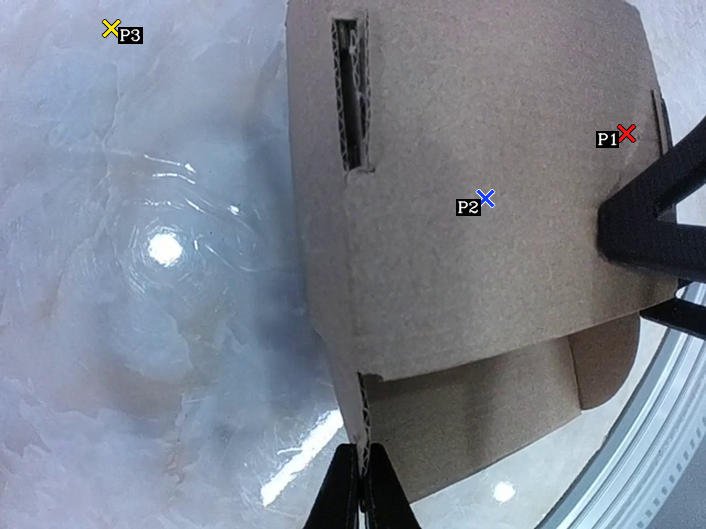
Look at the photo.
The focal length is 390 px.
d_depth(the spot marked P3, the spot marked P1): 2.2 cm
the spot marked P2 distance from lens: 7.2 cm
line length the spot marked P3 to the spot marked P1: 17.2 cm
